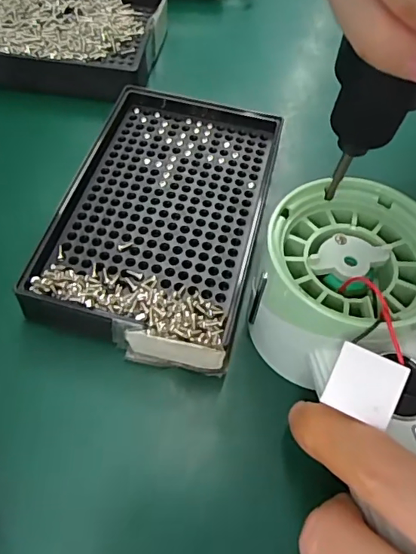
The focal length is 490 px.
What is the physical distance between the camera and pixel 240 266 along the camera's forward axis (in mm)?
221

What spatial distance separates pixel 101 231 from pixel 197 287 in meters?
0.05

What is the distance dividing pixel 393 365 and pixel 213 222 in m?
0.11

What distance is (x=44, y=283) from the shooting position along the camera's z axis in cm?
20.3

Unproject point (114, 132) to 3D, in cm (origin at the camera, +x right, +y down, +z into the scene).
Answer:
(-5.1, -7.9, 26.1)

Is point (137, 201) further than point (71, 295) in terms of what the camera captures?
Yes

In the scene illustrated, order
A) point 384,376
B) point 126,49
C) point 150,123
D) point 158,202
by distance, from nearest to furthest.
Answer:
1. point 384,376
2. point 158,202
3. point 150,123
4. point 126,49

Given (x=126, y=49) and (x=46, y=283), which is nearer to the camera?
(x=46, y=283)

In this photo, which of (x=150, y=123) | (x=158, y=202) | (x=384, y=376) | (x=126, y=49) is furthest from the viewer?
(x=126, y=49)

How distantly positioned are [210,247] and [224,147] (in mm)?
65

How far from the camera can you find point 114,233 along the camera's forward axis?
225mm

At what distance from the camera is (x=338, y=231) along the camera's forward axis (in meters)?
0.19

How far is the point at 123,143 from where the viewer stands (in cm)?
25.7

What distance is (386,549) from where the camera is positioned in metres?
0.13

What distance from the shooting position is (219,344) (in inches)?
7.63

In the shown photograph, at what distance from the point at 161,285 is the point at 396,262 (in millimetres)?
94

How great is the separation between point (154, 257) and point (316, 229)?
7.2cm

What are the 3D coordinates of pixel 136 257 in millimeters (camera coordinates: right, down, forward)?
(-32, -9, 220)

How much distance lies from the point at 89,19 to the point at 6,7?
2.21 inches

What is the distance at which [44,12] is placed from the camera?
312mm

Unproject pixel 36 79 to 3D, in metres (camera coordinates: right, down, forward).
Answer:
(-0.103, -0.119, 0.284)

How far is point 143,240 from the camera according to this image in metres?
0.22

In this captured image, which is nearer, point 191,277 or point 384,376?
point 384,376
